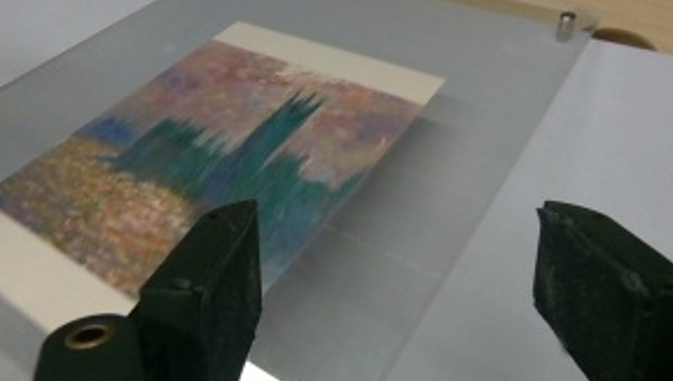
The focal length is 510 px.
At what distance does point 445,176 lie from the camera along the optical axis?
0.787 ft

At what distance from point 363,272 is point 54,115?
0.226 metres

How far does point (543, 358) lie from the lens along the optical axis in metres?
0.183

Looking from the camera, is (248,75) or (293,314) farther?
(248,75)

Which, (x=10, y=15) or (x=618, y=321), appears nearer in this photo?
(x=618, y=321)

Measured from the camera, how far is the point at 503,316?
0.642ft

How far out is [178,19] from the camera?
358 mm

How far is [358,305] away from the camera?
0.209 metres

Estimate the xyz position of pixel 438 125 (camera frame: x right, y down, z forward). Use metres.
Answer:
(0.052, -0.033, 0.259)

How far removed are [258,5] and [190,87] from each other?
126mm

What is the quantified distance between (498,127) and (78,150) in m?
0.196

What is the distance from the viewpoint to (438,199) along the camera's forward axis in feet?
0.763

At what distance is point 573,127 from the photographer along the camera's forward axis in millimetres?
238

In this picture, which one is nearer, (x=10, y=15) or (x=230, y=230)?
(x=230, y=230)

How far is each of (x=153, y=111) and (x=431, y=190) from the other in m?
0.136

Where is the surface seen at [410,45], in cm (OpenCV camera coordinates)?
(4.4, -8.5, 30.0)

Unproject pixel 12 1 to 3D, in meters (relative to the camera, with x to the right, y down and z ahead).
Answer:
(-0.254, -0.149, 0.412)

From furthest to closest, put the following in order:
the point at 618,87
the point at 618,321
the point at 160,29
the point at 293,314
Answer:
the point at 160,29 > the point at 618,87 > the point at 293,314 > the point at 618,321

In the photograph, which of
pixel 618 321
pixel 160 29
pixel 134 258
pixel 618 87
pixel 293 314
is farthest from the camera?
pixel 160 29

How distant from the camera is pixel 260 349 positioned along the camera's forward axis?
8.10 inches

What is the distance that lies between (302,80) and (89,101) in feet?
0.512

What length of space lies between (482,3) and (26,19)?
0.333m

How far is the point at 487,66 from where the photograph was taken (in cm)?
27.7
